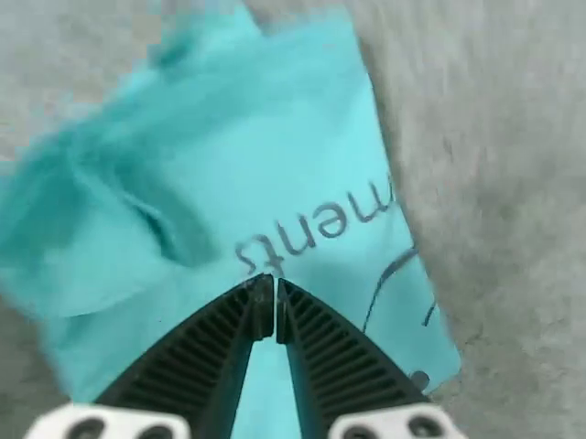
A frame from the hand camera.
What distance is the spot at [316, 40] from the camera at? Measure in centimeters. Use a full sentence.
The spot at [316, 40] sits 16.3 centimeters from the camera.

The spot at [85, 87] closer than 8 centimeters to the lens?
No.

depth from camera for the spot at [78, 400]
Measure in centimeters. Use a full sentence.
Relative to the camera, the spot at [78, 400] sits at a depth of 17.4 centimeters.

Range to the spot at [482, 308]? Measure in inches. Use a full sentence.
Looking through the camera, the spot at [482, 308] is about 7.3 inches away.

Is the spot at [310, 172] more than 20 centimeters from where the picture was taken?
No.

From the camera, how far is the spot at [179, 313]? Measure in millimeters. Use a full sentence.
The camera sees the spot at [179, 313] at a depth of 165 millimeters.

